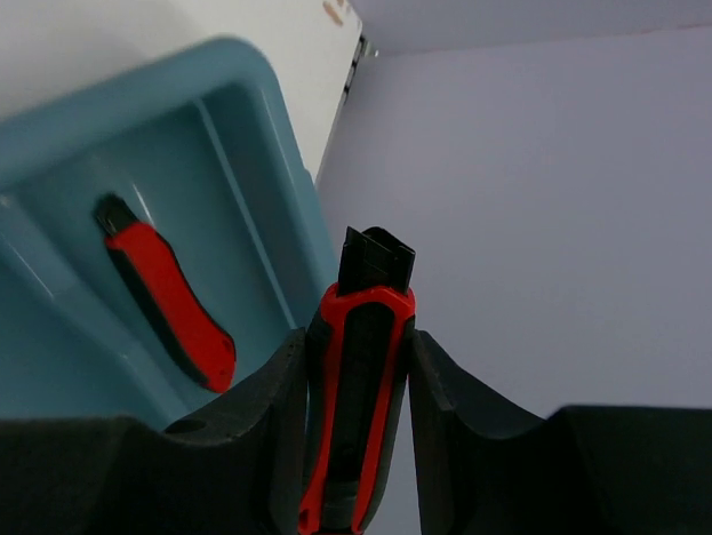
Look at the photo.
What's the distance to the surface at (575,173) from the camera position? 37 cm
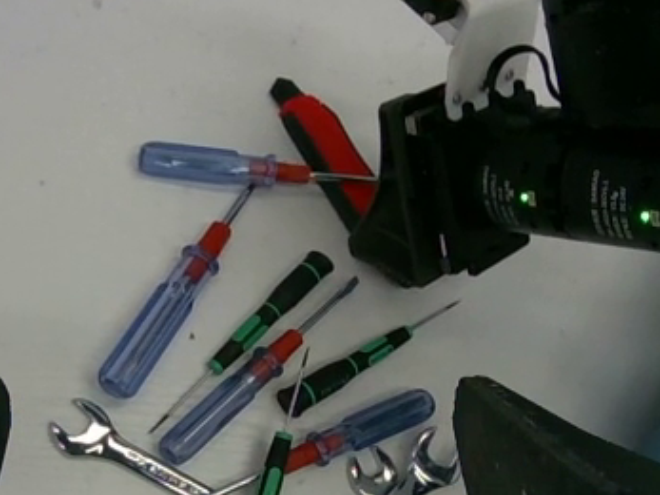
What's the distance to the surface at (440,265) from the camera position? 40 cm
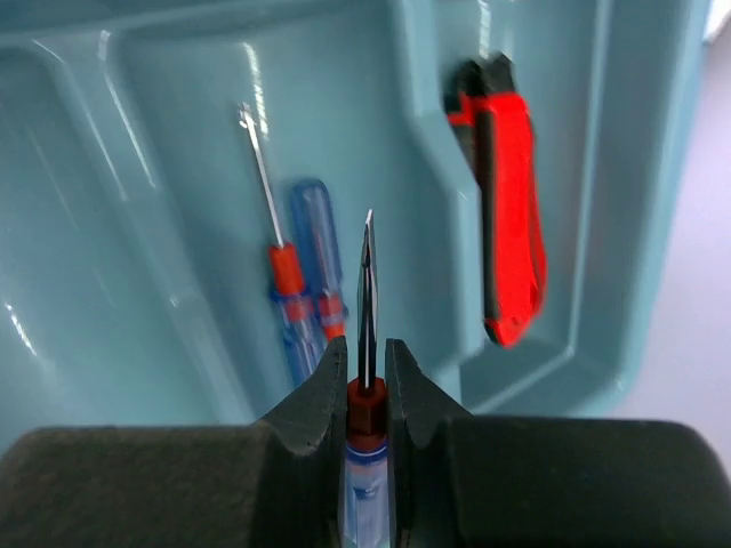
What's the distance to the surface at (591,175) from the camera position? 27 cm
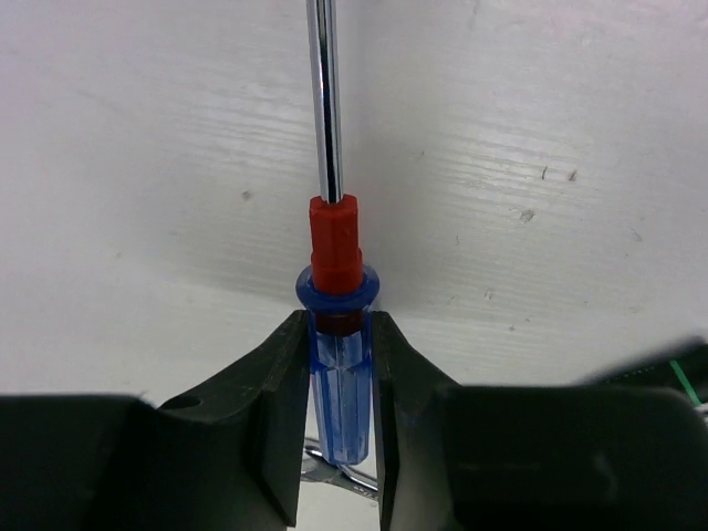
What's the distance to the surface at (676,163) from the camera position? 11 cm
